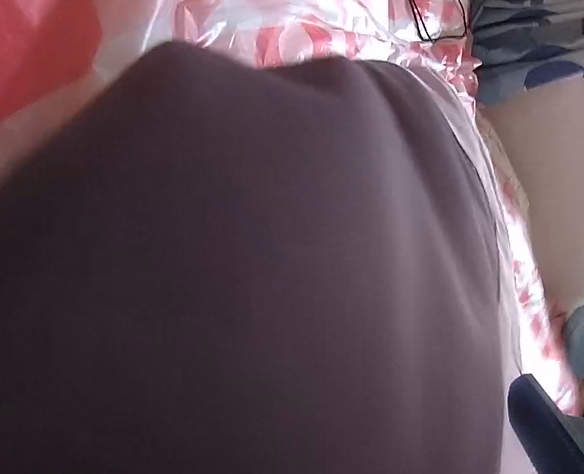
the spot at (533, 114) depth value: 100.2cm
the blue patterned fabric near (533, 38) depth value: 82.9cm
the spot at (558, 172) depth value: 106.0cm
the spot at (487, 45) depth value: 91.1cm
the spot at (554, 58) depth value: 81.0cm
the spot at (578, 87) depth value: 89.6cm
